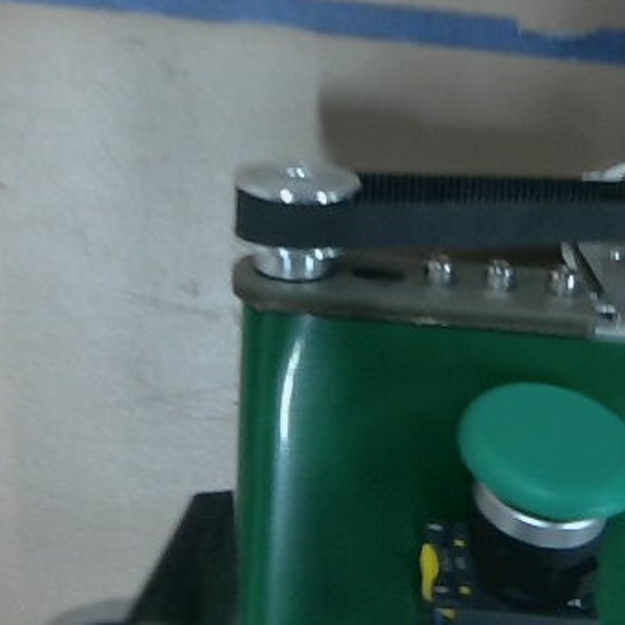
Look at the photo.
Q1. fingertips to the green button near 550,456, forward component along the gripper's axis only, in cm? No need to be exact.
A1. 2 cm.

